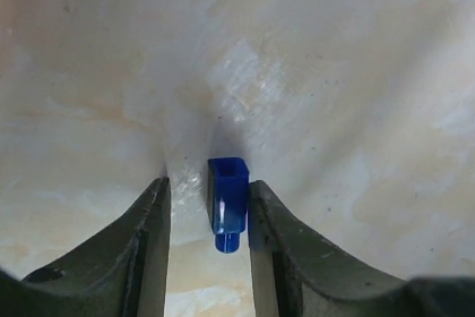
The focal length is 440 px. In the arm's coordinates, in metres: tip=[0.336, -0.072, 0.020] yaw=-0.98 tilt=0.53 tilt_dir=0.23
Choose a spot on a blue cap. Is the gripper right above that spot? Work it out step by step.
Blue cap: at (229, 177)
Where the gripper would land: (211, 192)
Error right in the image ~ 0.006 m
Error up in the image ~ 0.007 m
Image right, in the arm's axes = (cos(yaw), sin(yaw)) = (cos(-0.98), sin(-0.98)) = (0.557, -0.830)
Image up, in the arm's axes = (-sin(yaw), cos(yaw)) = (0.830, 0.557)
Move = error right * image right + error up * image up = 0.006 * (0.557, -0.830) + 0.007 * (0.830, 0.557) = (0.009, -0.001) m
Target = tip + move = (0.336, -0.072) + (0.009, -0.001) = (0.345, -0.073) m
Length of the move = sqrt(0.009**2 + (-0.001)**2) = 0.009 m
Lined up (within 0.02 m)? 0.009 < 0.02, so yes
